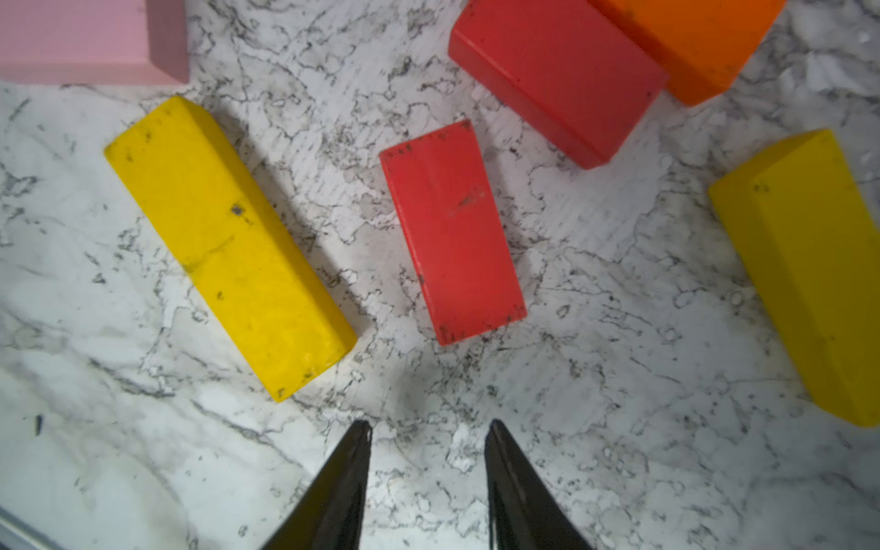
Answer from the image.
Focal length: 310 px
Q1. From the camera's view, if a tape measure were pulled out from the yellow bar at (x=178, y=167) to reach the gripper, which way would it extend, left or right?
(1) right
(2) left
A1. (1)

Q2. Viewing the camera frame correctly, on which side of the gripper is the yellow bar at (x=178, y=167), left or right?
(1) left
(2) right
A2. (1)

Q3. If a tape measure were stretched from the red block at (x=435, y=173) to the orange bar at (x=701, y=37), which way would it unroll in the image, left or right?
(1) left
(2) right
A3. (2)

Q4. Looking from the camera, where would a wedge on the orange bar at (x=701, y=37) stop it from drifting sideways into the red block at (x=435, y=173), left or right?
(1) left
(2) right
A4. (1)

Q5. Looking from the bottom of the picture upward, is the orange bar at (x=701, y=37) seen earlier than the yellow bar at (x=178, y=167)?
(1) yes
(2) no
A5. (2)

